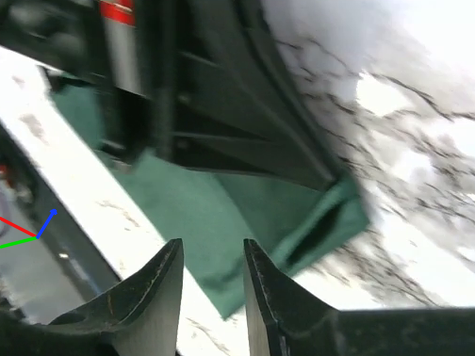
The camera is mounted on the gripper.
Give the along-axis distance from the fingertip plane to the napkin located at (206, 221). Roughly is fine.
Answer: 3 in in the pointing direction.
